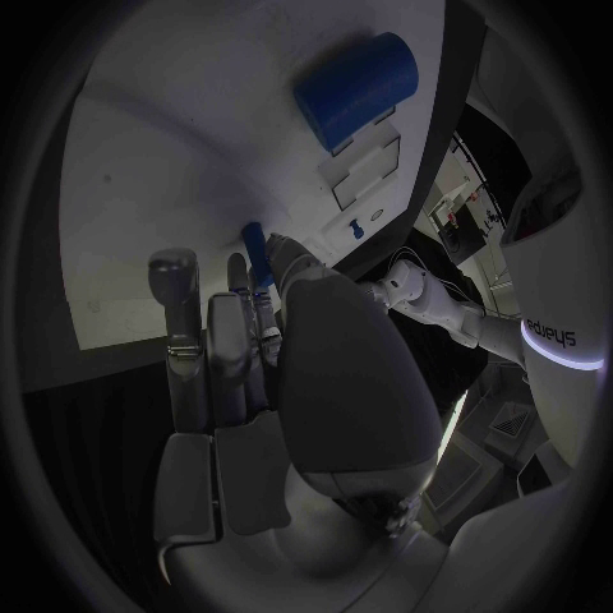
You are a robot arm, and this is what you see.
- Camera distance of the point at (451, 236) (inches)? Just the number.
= 42.2
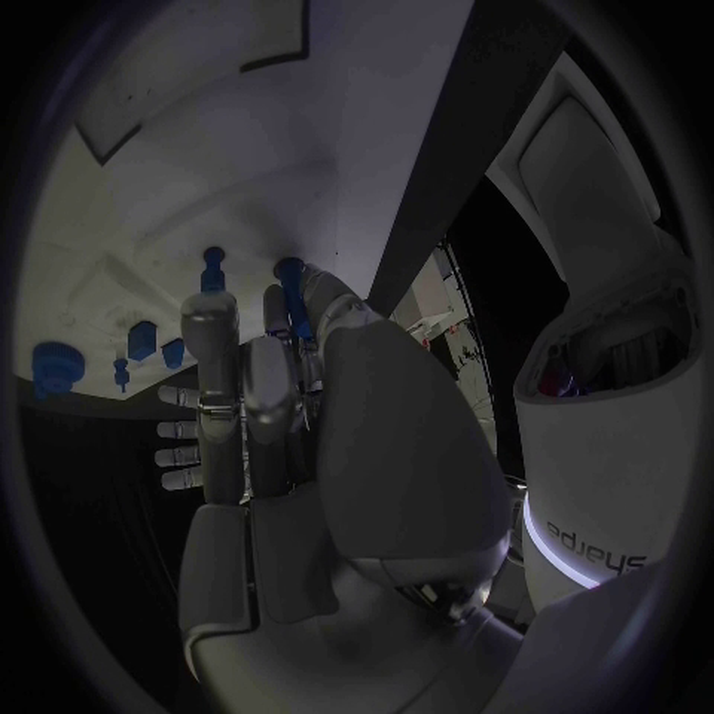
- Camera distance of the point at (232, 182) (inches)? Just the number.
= 2.5
